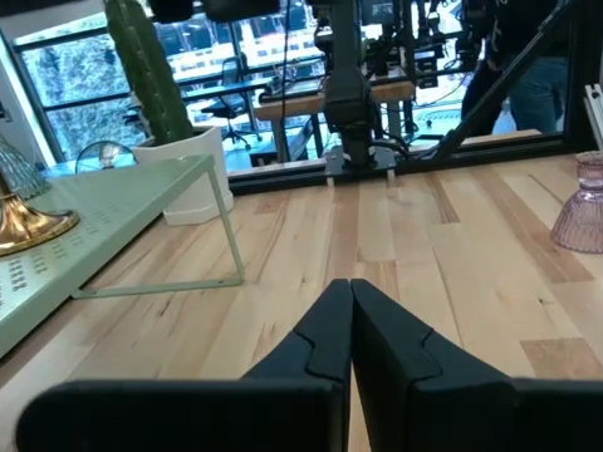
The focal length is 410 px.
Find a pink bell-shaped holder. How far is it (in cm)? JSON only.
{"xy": [589, 231], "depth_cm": 41.6}
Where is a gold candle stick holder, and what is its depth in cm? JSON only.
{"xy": [28, 226], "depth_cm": 27.5}
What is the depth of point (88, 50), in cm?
446.1
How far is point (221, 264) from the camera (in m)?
0.54
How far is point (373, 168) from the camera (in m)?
0.73
